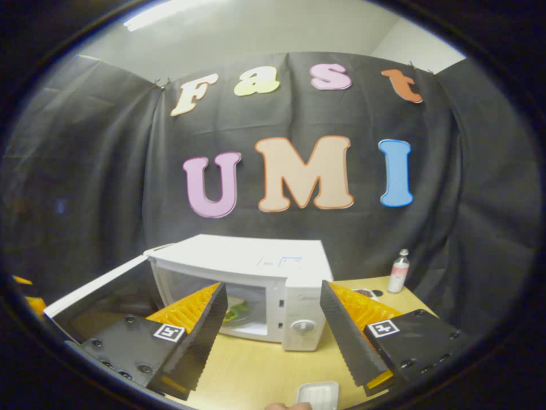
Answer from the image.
Q1. distance camera the spot at (273, 148)
A. 304.6cm
B. 70.0cm
C. 114.3cm
D. 186.6cm
A1. B.

Q2. what is distance of the sandwich seen at (239, 311) to the camera
A. 82.8cm
B. 21.8cm
C. 161.6cm
D. 42.5cm
A2. D.

Q3. Depth of the microwave oven seen at (270, 285) from the viewer?
A. 30.9cm
B. 135.9cm
C. 64.8cm
A3. A.

Q4. What's the camera depth reading for the spot at (341, 192)?
A. 8.3cm
B. 66.4cm
C. 33.2cm
D. 16.6cm
A4. B.

Q5. Estimate the distance between the camera and the spot at (143, 126).
A. 43.5cm
B. 76.8cm
A5. B.

Q6. Distance of the bottle seen at (398, 271) from the lens?
A. 213.4cm
B. 52.3cm
C. 133.5cm
D. 83.5cm
A6. B.

